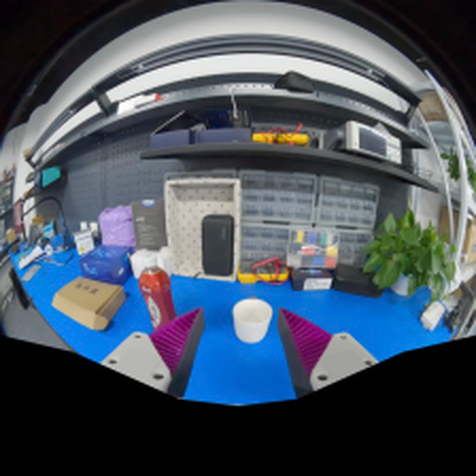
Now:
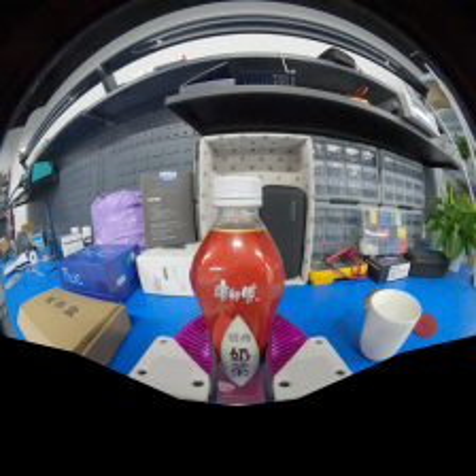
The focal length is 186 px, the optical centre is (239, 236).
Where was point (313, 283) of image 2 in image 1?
[240, 281]
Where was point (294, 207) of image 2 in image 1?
[223, 231]
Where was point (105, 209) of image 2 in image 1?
[109, 221]
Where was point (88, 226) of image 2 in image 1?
[94, 222]
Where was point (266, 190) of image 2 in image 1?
[206, 219]
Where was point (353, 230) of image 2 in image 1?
[285, 244]
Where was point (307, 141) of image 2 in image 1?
[235, 184]
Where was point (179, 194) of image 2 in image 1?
[156, 215]
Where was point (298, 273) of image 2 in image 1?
[230, 273]
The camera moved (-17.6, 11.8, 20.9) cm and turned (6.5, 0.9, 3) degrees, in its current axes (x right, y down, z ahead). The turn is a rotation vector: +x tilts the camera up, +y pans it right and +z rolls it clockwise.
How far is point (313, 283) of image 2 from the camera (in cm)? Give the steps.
Same point in image 1: (240, 281)
Lens distortion: too large to triangulate
Depth ~ 41.8 cm
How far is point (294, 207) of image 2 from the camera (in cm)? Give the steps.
Same point in image 1: (223, 231)
Lens distortion: small
Without the rotation = (223, 231) rotated by (-6.5, -0.9, -3) degrees = (220, 253)
Shift in x = 220 - 294 = -74 px
Pixels from centre = 220 - 239 = -19 px
Depth = (focal length * move right - pixels from centre * move ahead) / shift = (186 * (-17.6) - (-19) * 20.9) / (-74) = (-3273.6 - (-397.1)) / (-74) = -2876.5 / (-74) = 38.9 cm
